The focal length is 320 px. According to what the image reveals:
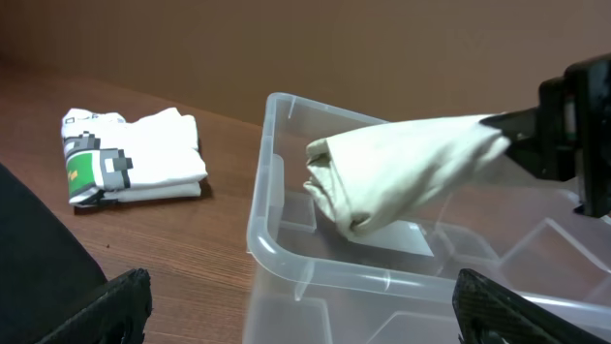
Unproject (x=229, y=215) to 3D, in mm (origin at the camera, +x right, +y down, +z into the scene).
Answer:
(-88, 51, 367)

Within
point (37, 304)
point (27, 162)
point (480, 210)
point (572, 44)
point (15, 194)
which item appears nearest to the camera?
point (37, 304)

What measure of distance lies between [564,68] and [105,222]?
2.353ft

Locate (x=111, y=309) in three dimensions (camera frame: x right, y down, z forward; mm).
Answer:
(-48, 34, 76)

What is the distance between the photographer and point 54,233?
0.272m

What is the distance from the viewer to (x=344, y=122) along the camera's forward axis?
38.5 cm

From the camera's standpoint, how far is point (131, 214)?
32.5 centimetres

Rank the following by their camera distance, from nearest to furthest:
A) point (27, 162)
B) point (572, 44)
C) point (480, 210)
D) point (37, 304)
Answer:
point (37, 304) → point (27, 162) → point (480, 210) → point (572, 44)

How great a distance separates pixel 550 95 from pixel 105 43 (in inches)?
25.09

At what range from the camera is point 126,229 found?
0.306 meters

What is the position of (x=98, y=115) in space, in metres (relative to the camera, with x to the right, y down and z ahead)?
(-0.272, -0.074, 0.409)

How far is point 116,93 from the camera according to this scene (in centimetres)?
55.1

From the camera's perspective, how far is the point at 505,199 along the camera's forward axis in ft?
1.430

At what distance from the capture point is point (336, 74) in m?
0.554

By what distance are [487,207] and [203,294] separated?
15.47 inches

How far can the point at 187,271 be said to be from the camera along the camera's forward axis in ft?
0.934

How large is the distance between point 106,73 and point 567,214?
0.741 meters

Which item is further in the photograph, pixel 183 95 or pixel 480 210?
pixel 183 95

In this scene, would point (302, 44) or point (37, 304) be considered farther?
point (302, 44)

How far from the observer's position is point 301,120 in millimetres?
382

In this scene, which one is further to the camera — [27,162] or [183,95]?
[183,95]

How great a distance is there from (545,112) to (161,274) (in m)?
0.327

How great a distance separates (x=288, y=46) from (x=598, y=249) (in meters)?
0.495
